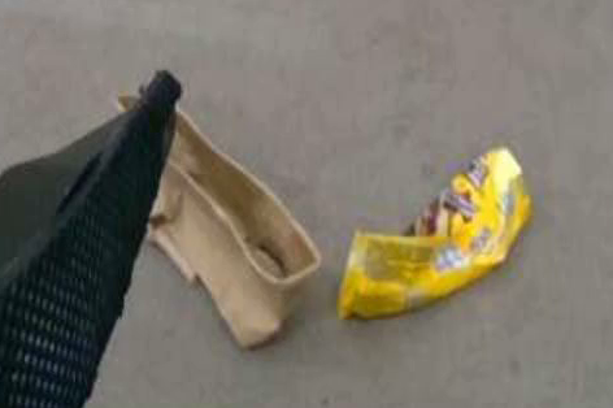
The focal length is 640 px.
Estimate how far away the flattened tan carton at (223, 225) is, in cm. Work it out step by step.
Physical size ≈ 9.8 cm
Edges: (175, 266), (268, 189)
Size in the image = √((268 − 175)² + (266 − 189)²) = 121 px
Distance from the camera = focal length × physical size ÷ size in the image = 640 × 9.8 ÷ 121 = 51.8 cm
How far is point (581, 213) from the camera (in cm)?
60.1
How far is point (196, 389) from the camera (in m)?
0.46
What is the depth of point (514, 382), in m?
0.48
